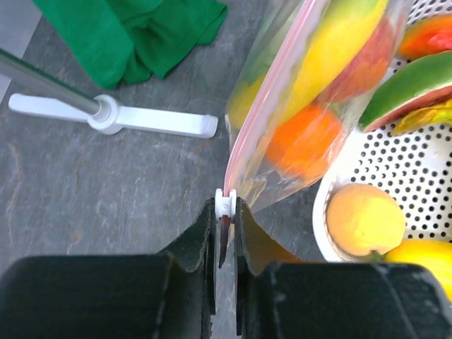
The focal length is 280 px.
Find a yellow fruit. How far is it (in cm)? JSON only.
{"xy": [366, 222], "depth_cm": 28.5}
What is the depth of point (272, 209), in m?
0.381
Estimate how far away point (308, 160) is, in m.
0.225
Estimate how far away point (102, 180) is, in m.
0.443
